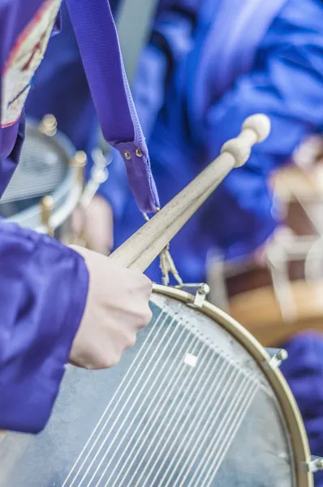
* **the drumstick located at (190, 198) depth from viewpoint:** 60.5 centimeters.
* **distance between the point at (122, 277) and the drumstick located at (190, 198):** 13.5 centimeters.
* **the point at (86, 408) depth value:** 57.6 centimeters.
* **the point at (237, 331) depth from viewpoint:** 62.2 centimeters.
